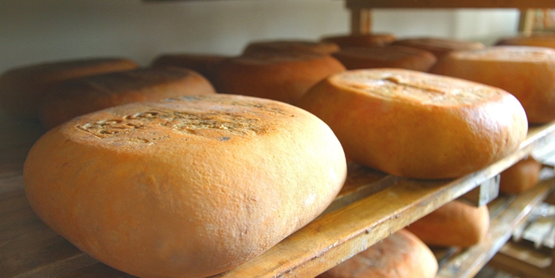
Q: What's the span of the aging cheese near 417,121 along its longest direction? In inches, please. Just the number.
A: 10.6
Q: Can you tell how far the aging cheese near 417,121 is from the camera? In inches, please. Just the number.
A: 31.6
